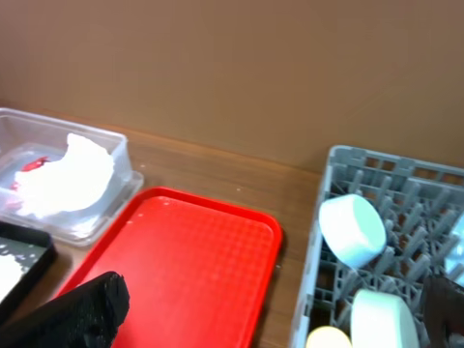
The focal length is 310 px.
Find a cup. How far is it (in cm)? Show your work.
Pixel: (351, 226)
Edge pixels: (337, 197), (369, 261)
Size in pixels = √((369 - 337)² + (261 - 197)²) = 72 px
Physical size ≈ 10.5 cm
Distance = focal length × physical size / size in pixels = 310 × 10.5 / 72 = 45.2 cm
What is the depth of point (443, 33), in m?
0.47
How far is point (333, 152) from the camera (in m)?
0.61
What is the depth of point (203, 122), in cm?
70.8
